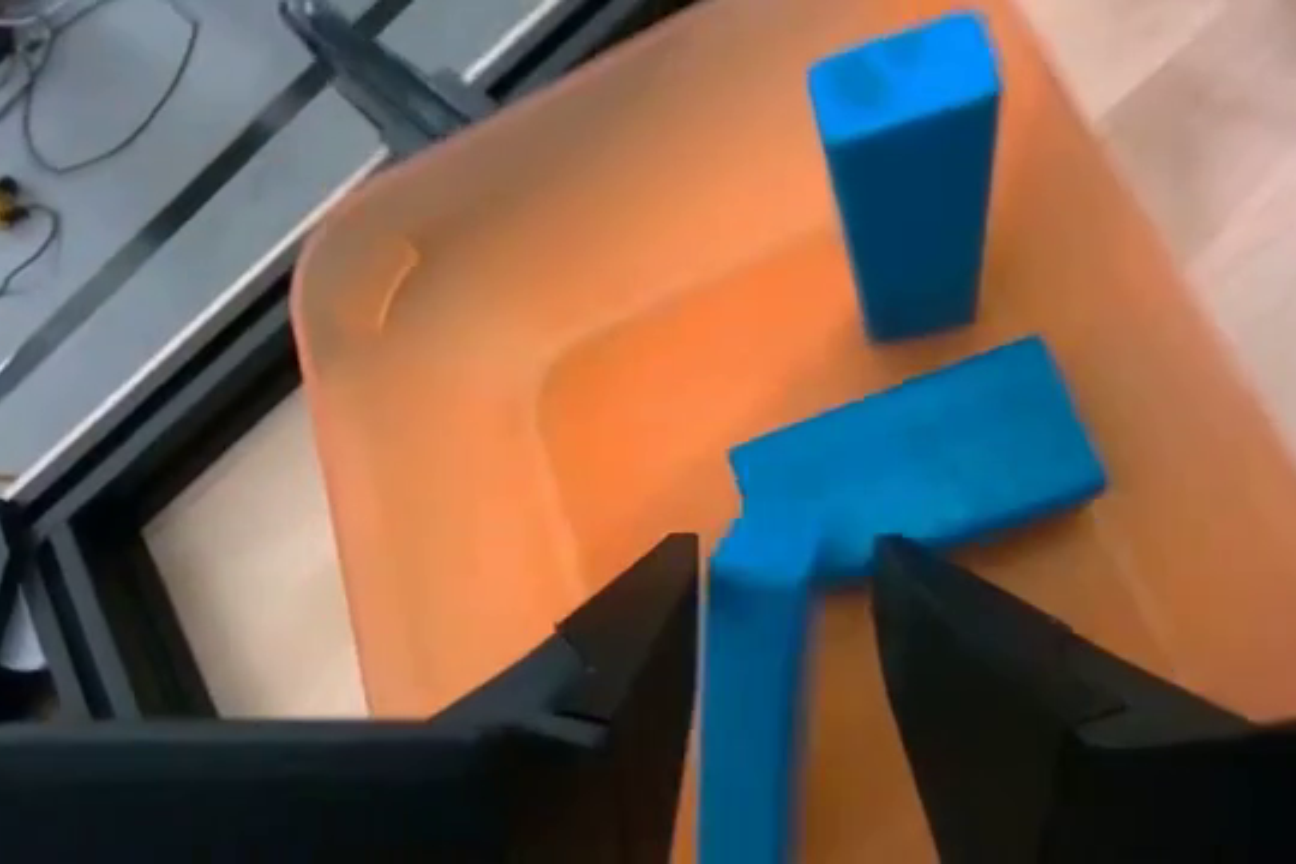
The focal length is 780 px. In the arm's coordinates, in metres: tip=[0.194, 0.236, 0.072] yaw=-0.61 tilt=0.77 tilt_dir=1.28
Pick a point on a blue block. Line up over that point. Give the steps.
Blue block: at (906, 92)
Where the gripper would land: (851, 630)
Gap right in the image ≈ 0.023 m
Gap up in the image ≈ 0.058 m
Image right, in the arm's axes = (cos(yaw), sin(yaw)) = (cos(-0.61), sin(-0.61)) = (0.820, -0.573)
Image up, in the arm's axes = (-sin(yaw), cos(yaw)) = (0.573, 0.820)
Move = gap right × image right + gap up × image up = 0.023 × (0.820, -0.573) + 0.058 × (0.573, 0.820) = (0.052, 0.034) m
Target = tip + move = (0.194, 0.236) + (0.052, 0.034) = (0.246, 0.270) m
Length of the move = √(0.052² + 0.034²) = 0.062 m
Already lined up (within 0.02 m)? 0.062 ≥ 0.02, so no
